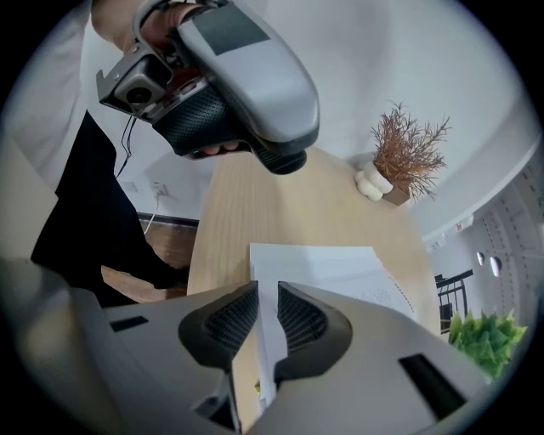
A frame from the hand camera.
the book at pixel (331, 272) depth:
6 in.
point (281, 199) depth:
8 in.
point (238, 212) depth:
7 in.
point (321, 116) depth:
12 in.
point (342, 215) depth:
10 in.
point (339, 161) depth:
16 in.
